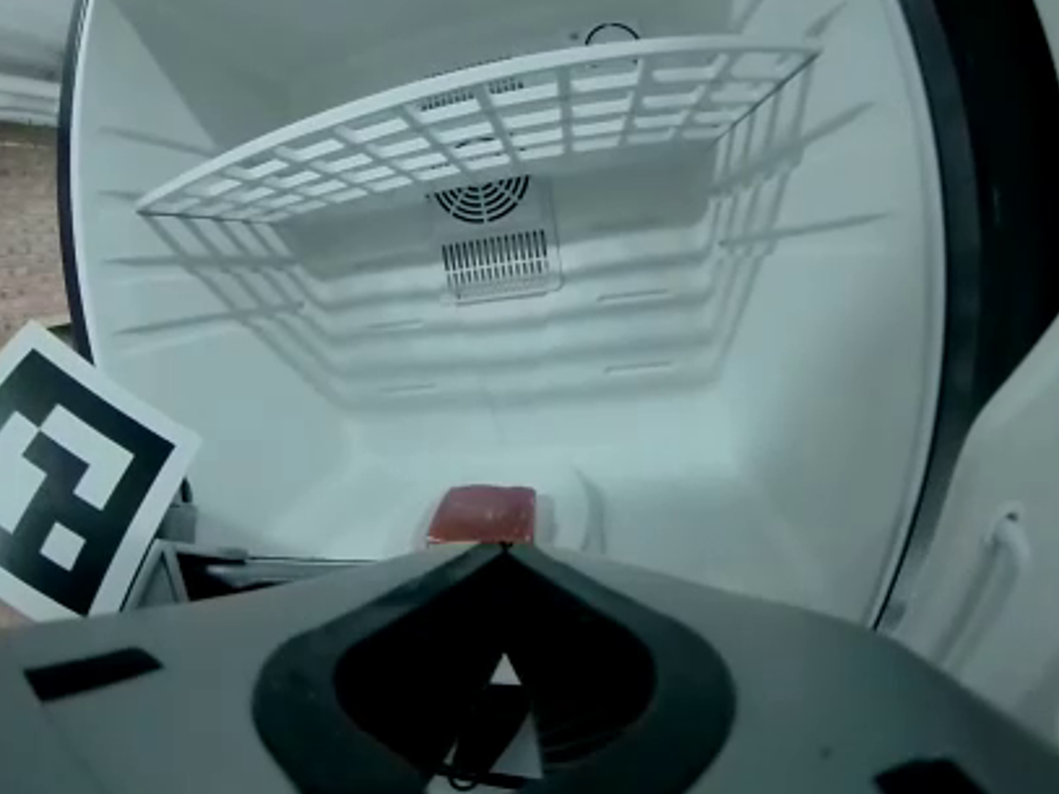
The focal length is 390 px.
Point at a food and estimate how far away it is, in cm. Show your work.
Location: (482, 514)
Endpoints: (433, 514), (534, 514)
Span in the image = 534 - 433 = 101 px
Physical span ~ 6.4 cm
Depth = focal length * physical span / span in the image = 390 * 6.4 / 101 = 24.7 cm
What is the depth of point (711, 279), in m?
0.280
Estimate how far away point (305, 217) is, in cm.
29.4
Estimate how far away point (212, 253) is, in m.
0.231
